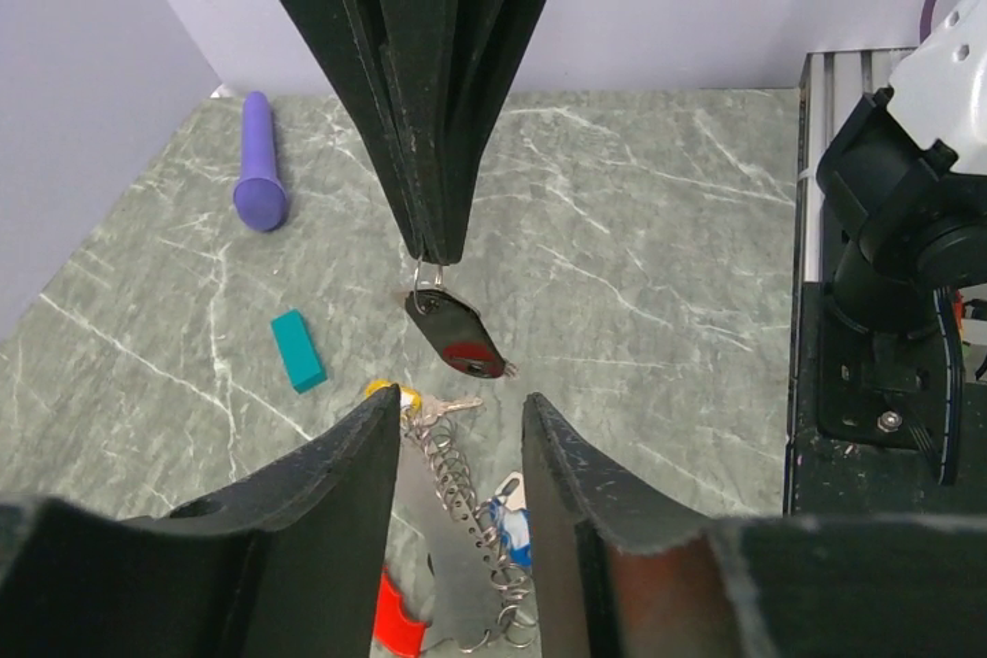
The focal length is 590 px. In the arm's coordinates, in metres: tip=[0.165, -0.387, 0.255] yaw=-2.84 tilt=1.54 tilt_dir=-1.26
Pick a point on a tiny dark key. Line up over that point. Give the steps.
Tiny dark key: at (444, 315)
Spot straight below the gripper: (567, 614)
Error right in the picture ≈ -0.005 m
Error up in the picture ≈ 0.027 m
Picture right, in the arm's axes = (cos(yaw), sin(yaw)) = (cos(-2.84), sin(-2.84)) = (-0.955, -0.297)
Picture up, in the arm's axes = (-sin(yaw), cos(yaw)) = (0.297, -0.955)
Move = error right * picture right + error up * picture up = -0.005 * (-0.955, -0.297) + 0.027 * (0.297, -0.955) = (0.013, -0.024) m
New position = tip + move = (0.165, -0.387) + (0.013, -0.024) = (0.178, -0.411) m
Length of the move = sqrt(0.013^2 + (-0.024)^2) = 0.027 m
Lined up already (within 0.02 m)? 0.027 >= 0.02, so no
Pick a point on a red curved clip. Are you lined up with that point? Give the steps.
Red curved clip: at (399, 631)
Spot straight below the gripper: (567, 614)
Error right in the picture ≈ -0.096 m
Error up in the picture ≈ -0.007 m
Picture right, in the arm's axes = (cos(yaw), sin(yaw)) = (cos(-2.84), sin(-2.84)) = (-0.955, -0.297)
Picture up, in the arm's axes = (-sin(yaw), cos(yaw)) = (0.297, -0.955)
Move = error right * picture right + error up * picture up = -0.096 * (-0.955, -0.297) + (-0.007) * (0.297, -0.955) = (0.090, 0.035) m
New position = tip + move = (0.165, -0.387) + (0.090, 0.035) = (0.255, -0.352) m
Length of the move = sqrt(0.090^2 + 0.035^2) = 0.097 m
Lined up (within 0.02 m)? 0.097 >= 0.02, so no
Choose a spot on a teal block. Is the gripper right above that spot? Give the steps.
Teal block: at (291, 332)
Spot straight below the gripper: (567, 614)
Error right in the picture ≈ -0.208 m
Error up in the picture ≈ 0.218 m
Picture right, in the arm's axes = (cos(yaw), sin(yaw)) = (cos(-2.84), sin(-2.84)) = (-0.955, -0.297)
Picture up, in the arm's axes = (-sin(yaw), cos(yaw)) = (0.297, -0.955)
Move = error right * picture right + error up * picture up = -0.208 * (-0.955, -0.297) + 0.218 * (0.297, -0.955) = (0.263, -0.146) m
New position = tip + move = (0.165, -0.387) + (0.263, -0.146) = (0.428, -0.533) m
Length of the move = sqrt(0.263^2 + (-0.146)^2) = 0.301 m
Lined up (within 0.02 m)? 0.301 >= 0.02, so no
